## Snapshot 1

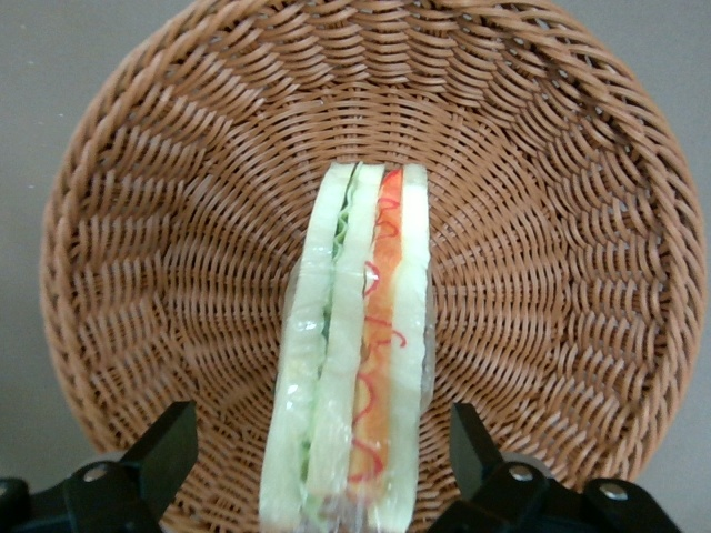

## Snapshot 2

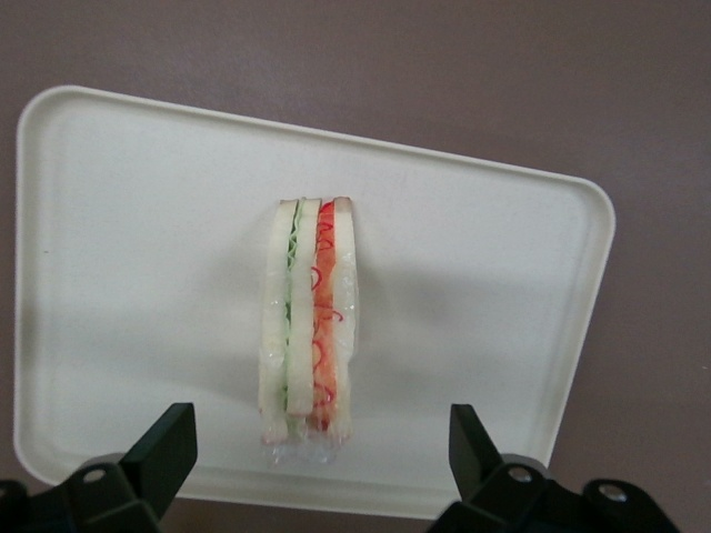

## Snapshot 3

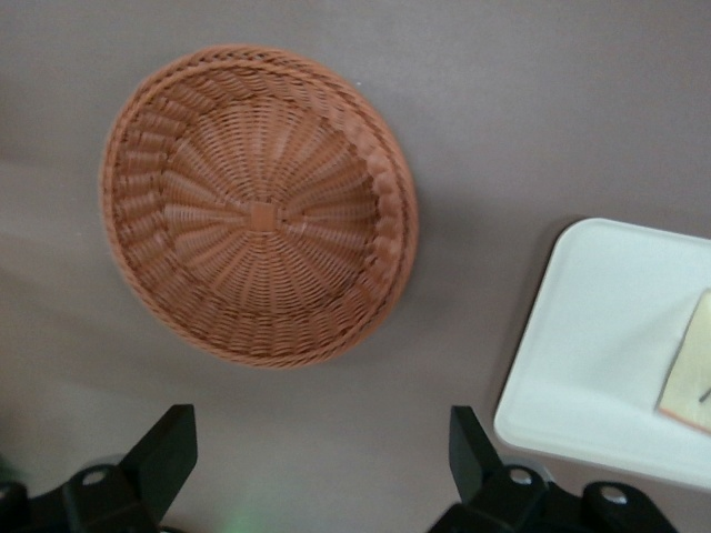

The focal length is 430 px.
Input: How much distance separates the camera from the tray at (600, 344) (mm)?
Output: approximately 440 mm
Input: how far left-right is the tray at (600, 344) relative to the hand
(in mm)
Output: right 262 mm
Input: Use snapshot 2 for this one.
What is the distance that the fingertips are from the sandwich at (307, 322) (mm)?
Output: approximately 62 mm
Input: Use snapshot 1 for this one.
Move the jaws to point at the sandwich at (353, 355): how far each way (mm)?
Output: right 10 mm, then up 26 mm
